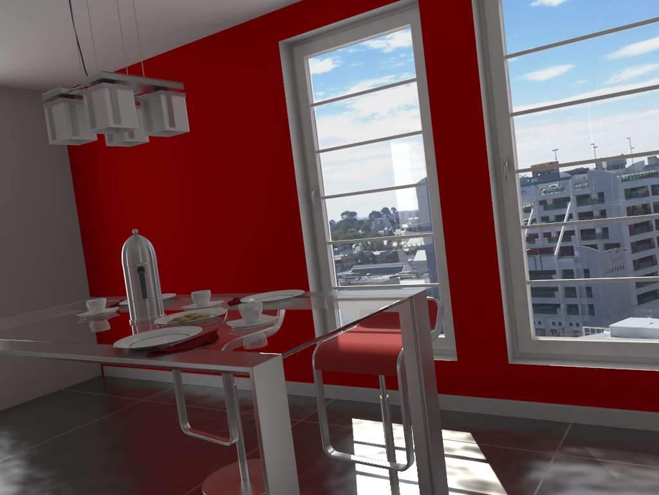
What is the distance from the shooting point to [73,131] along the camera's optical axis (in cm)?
172

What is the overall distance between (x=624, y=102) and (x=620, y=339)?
3.95 feet

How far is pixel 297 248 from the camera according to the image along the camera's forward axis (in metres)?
3.88

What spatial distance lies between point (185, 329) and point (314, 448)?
6.07 ft

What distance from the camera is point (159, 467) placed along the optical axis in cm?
309

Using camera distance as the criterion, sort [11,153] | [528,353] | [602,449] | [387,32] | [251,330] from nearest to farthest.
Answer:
[251,330], [602,449], [528,353], [387,32], [11,153]

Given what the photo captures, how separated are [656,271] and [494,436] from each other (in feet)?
3.80

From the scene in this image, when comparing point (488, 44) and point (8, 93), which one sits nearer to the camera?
point (488, 44)

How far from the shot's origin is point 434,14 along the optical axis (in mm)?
3163

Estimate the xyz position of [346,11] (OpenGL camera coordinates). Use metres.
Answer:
(0.10, 1.43, -3.46)

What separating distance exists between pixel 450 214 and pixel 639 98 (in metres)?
1.09

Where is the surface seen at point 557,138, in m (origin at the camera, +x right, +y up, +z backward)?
(1.20, 0.57, -3.01)

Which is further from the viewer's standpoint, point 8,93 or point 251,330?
point 8,93

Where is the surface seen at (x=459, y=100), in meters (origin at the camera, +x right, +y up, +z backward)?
(0.71, 0.81, -3.15)

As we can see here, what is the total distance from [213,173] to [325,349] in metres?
2.33

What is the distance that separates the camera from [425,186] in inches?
136

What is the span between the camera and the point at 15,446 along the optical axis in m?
3.69

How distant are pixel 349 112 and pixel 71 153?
287 cm

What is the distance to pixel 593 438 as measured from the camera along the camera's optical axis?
9.19ft

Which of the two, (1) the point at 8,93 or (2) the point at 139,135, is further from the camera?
(1) the point at 8,93

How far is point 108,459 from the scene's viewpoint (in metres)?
3.28

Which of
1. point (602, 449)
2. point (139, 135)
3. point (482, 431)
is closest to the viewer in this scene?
point (139, 135)

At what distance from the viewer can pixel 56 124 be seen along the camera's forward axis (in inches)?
67.9
